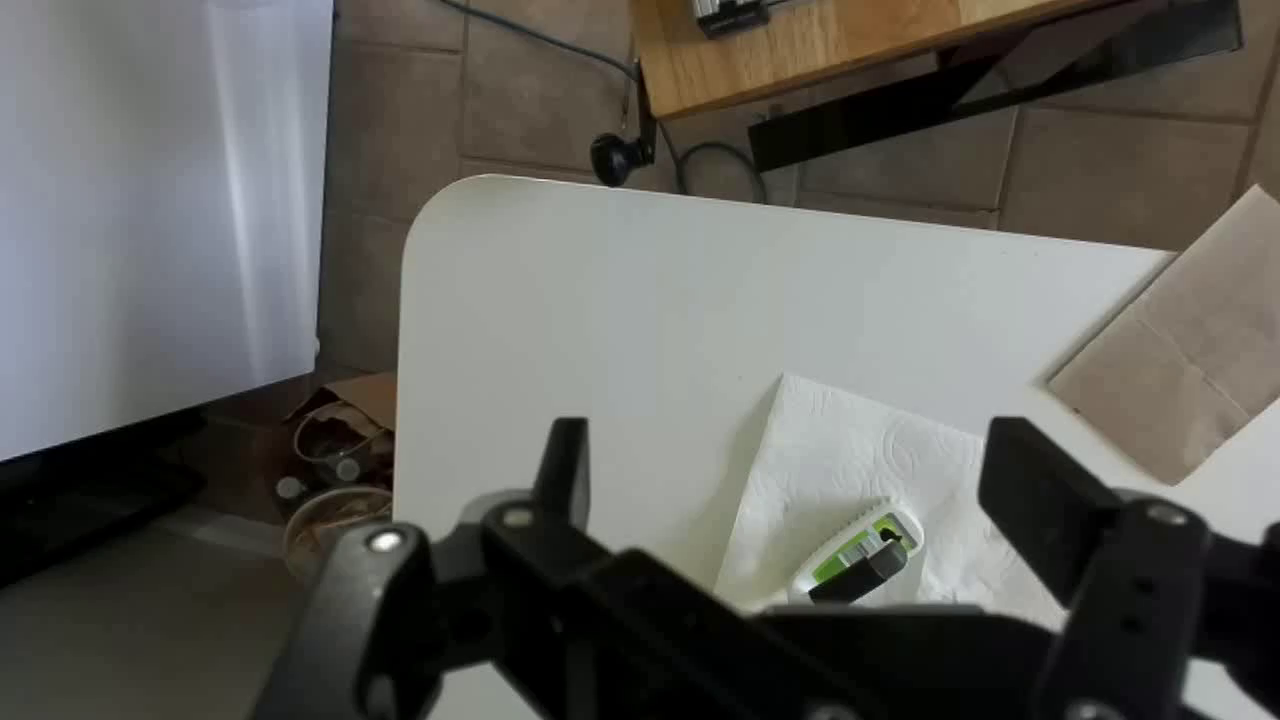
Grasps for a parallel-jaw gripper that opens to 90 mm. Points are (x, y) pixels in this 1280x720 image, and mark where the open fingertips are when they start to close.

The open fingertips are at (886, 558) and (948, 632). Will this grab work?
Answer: No

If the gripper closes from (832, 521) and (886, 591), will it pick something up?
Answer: Yes

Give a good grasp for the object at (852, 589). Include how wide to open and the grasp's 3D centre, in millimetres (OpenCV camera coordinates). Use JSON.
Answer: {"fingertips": [[834, 513], [872, 601]], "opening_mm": 67, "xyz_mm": [142, 132, 498]}

